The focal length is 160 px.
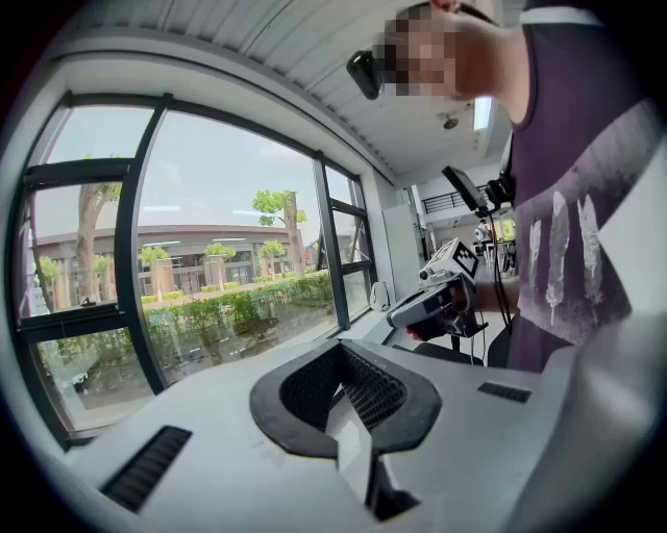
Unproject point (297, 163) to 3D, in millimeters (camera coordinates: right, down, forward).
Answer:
(-394, -1031, 1399)

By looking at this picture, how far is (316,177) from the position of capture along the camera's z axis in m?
1.551

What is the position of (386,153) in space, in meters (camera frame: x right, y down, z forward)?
(0.741, -1.688, 2.002)

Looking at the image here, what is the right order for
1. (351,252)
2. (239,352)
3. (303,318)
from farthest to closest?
(351,252)
(303,318)
(239,352)

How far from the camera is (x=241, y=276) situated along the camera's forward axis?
39.52 inches

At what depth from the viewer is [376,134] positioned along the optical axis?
5.220 feet

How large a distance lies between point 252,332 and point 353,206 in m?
1.759

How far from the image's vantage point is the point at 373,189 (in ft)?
6.782

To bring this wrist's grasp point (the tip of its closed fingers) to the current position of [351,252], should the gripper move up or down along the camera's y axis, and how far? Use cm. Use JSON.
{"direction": "up", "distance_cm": 21.8}

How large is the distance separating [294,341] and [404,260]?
1642mm

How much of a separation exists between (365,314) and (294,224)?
1.333 meters

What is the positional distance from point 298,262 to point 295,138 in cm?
122.5

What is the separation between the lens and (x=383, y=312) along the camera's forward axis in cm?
185.2

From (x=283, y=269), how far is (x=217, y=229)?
0.592 meters

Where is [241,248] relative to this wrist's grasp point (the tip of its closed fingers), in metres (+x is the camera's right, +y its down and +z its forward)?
(-0.682, -0.177, 0.898)

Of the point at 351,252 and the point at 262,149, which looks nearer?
the point at 262,149

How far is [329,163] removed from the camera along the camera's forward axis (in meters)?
1.664

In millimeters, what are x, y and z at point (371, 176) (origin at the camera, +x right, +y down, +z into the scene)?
(499, -1281, 2041)

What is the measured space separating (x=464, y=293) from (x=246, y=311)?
120.7 centimetres

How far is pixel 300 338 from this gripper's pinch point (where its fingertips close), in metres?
1.403

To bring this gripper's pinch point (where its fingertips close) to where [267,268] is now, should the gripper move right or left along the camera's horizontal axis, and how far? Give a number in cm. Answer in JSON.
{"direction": "left", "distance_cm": 54.8}

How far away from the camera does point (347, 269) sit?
5.822ft

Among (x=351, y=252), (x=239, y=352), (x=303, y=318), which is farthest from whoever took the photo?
(x=351, y=252)

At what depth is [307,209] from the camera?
1.500 meters

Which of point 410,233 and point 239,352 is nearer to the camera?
point 239,352

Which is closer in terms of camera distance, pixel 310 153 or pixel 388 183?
pixel 310 153

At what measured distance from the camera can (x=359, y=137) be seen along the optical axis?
1.585m
